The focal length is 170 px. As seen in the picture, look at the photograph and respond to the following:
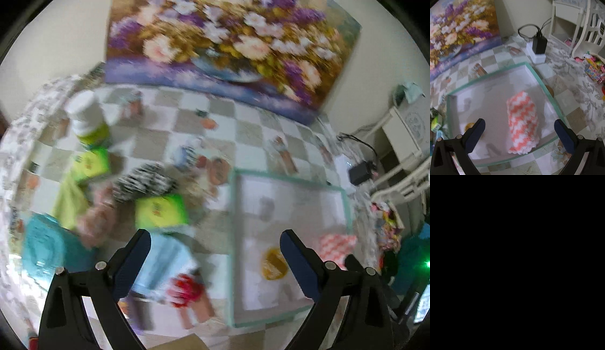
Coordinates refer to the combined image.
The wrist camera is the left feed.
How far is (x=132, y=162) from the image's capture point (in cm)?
24.5

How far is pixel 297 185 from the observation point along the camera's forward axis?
29.6 cm

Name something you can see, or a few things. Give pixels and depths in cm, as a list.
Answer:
- green-rimmed tray (233,241): 22.9 cm

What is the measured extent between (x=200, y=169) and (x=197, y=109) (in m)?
0.146

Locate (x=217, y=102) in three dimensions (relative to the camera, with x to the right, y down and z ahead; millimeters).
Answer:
(8, -189, 349)

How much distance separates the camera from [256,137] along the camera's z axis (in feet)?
1.074

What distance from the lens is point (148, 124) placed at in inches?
11.06

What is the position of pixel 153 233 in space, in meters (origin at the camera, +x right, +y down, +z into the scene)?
(-0.079, 0.062, 0.198)

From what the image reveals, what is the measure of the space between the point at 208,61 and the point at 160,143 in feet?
0.722

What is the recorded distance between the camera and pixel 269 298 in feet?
0.671

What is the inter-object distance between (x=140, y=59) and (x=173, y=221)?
370 millimetres

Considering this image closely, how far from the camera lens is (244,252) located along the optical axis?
227 millimetres

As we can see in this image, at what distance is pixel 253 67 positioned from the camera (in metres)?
0.302

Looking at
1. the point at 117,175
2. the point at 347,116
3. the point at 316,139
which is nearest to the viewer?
the point at 117,175

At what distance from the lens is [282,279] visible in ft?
0.724

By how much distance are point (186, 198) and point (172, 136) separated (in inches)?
4.74

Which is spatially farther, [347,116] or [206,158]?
[347,116]

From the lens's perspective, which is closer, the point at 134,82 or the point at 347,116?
the point at 134,82
